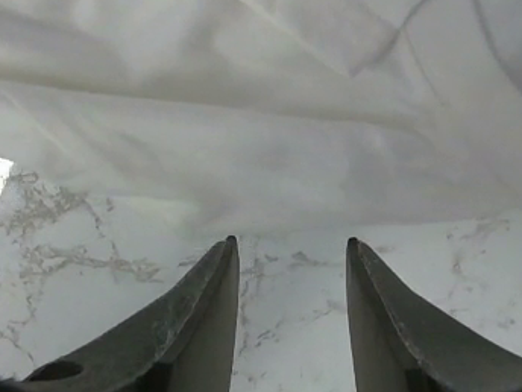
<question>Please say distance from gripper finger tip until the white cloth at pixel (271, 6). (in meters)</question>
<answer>I estimate 0.09 m.</answer>
